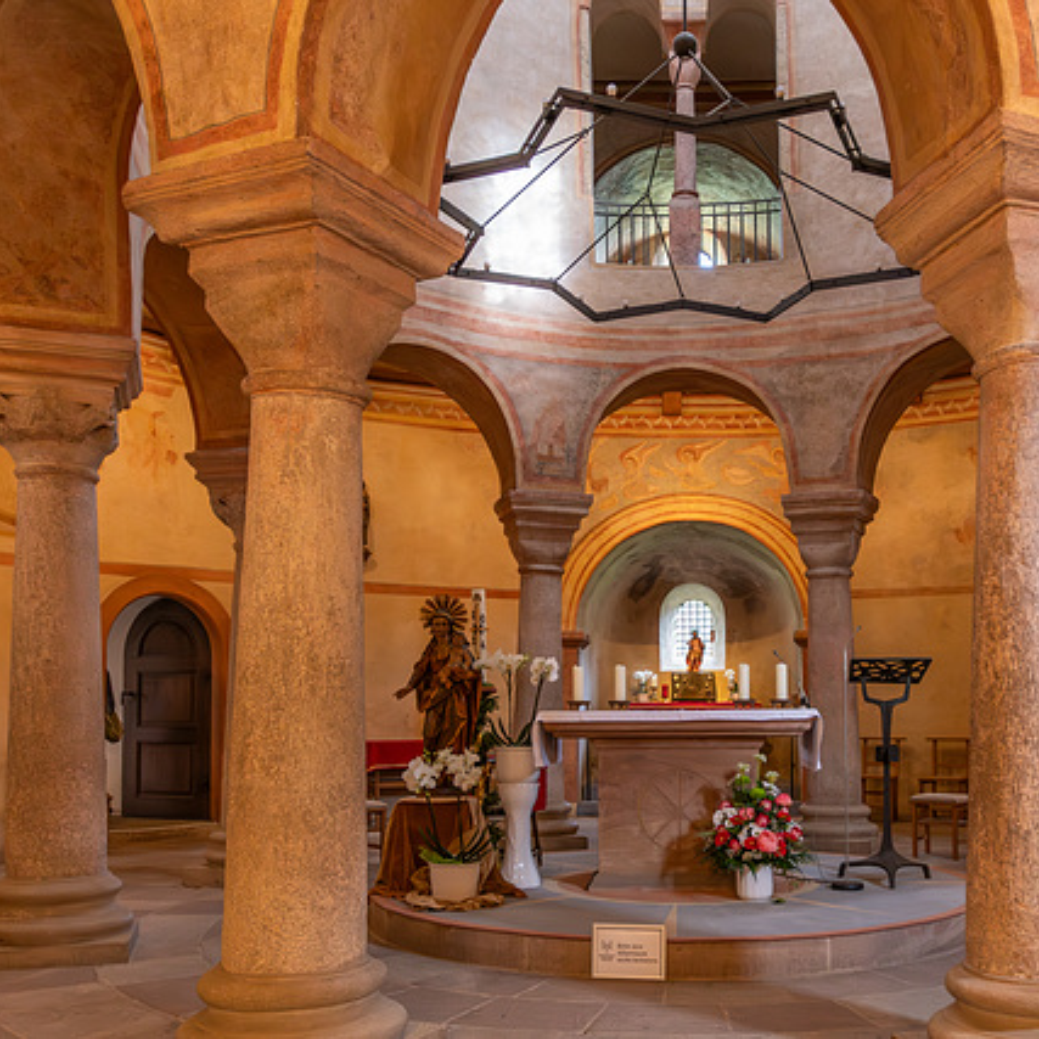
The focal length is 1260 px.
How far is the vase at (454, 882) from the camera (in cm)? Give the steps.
Endpoints: (429, 880), (480, 880)
Actual size ≈ 32.3 cm
Apparent size = 480 − 429 = 51 px
Distance = focal length × actual size / apparent size = 1260 × 32.3 / 51 = 798.0 cm
